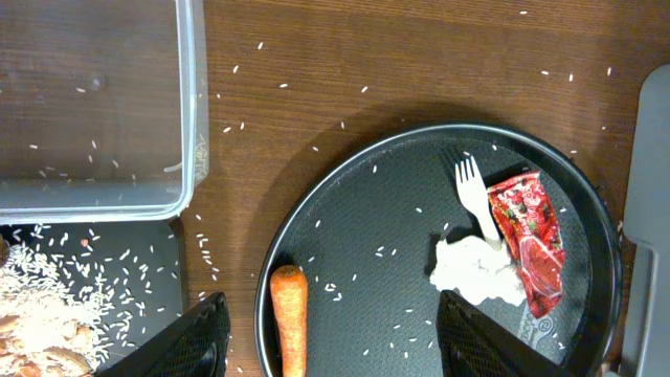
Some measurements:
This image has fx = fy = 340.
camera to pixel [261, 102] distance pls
About 295 millimetres from the camera.
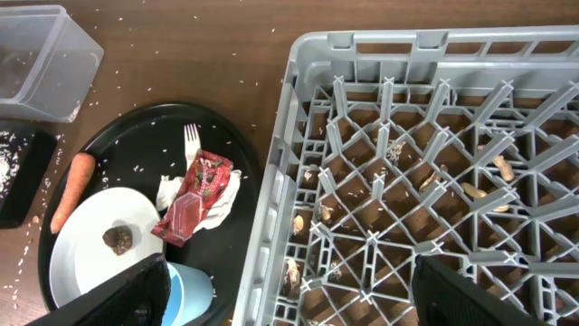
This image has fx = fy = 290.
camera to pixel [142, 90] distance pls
About 522 millimetres from the camera.
